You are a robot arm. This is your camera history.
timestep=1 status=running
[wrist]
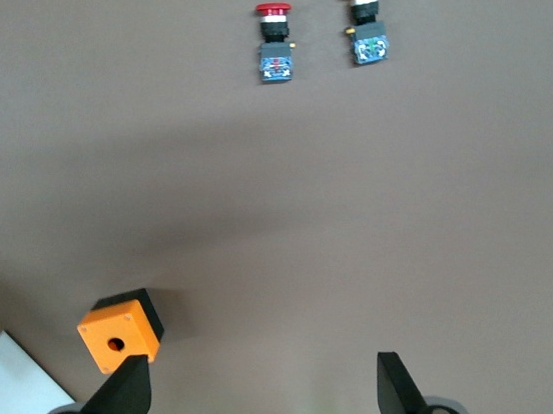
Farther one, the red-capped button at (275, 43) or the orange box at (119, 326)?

The orange box

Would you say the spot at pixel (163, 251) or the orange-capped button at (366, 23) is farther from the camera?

The spot at pixel (163, 251)

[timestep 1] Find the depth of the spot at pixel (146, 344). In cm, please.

49.3 centimeters

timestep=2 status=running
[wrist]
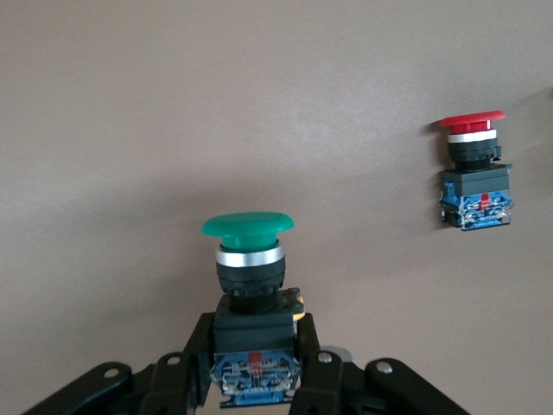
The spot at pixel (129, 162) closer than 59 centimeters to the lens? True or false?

True

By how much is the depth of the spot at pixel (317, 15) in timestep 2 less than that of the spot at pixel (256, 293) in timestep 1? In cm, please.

31.3 centimeters

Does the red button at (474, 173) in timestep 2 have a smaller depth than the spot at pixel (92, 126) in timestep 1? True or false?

True

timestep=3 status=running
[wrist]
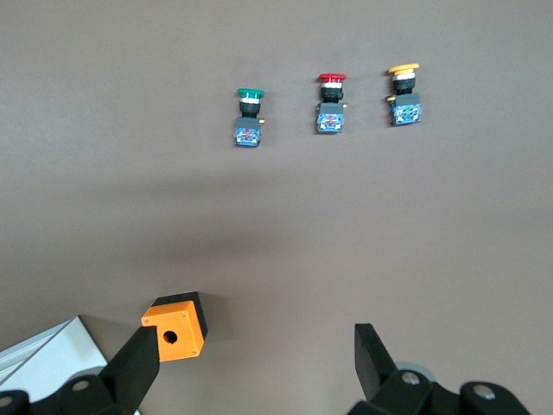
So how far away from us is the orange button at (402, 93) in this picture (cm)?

45.5 centimeters

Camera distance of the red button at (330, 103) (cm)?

45.2 centimeters

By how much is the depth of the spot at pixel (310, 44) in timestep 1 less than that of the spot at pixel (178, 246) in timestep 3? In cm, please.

9.0 centimeters

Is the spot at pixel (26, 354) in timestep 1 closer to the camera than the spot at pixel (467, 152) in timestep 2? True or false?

False

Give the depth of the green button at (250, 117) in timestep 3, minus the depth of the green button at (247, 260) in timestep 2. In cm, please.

32.8 centimeters

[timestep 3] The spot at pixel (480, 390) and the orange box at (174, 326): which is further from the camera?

The orange box at (174, 326)

